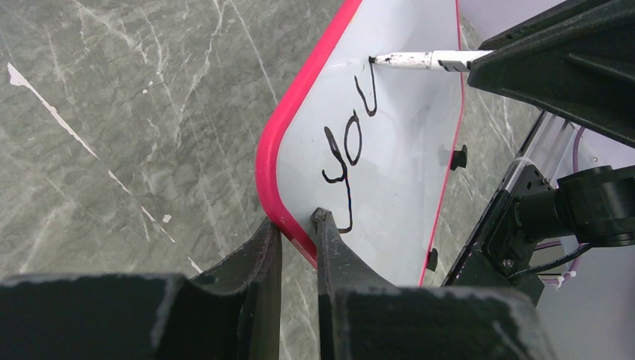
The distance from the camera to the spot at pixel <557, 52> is 128 mm.
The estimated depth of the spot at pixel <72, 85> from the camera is 275 mm.
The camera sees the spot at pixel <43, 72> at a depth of 268 mm.
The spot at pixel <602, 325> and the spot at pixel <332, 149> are 585 mm apart.
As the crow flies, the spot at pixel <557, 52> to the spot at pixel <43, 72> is 357 mm.
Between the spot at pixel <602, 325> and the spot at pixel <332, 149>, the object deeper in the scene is the spot at pixel <602, 325>.
